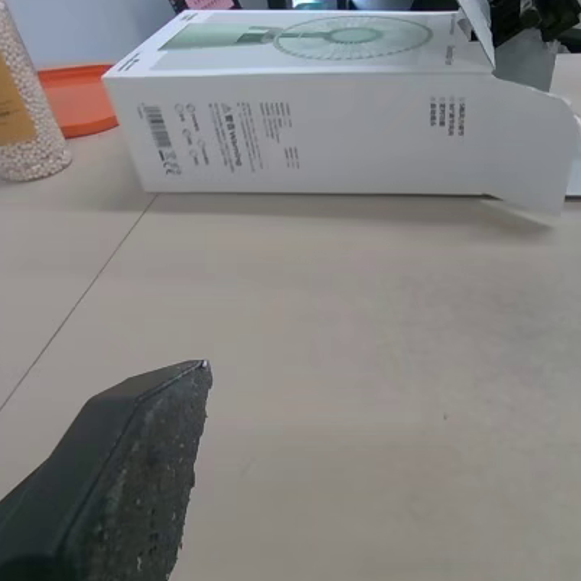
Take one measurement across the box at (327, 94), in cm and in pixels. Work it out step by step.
Actual size ≈ 30.9 cm
Edge pixels: (104, 81), (573, 109)
Apparent size = √((573 − 104)² + (109 − 81)²) = 470 px
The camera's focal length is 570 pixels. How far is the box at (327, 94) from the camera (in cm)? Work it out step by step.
Depth = focal length × actual size ÷ apparent size = 570 × 30.9 ÷ 470 = 37.5 cm
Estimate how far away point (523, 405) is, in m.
0.264
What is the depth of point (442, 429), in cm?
25.5
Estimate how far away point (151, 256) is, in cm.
37.5
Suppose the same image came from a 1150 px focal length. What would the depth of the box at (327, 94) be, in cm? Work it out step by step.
Depth = focal length × actual size ÷ apparent size = 1150 × 30.9 ÷ 470 = 75.6 cm
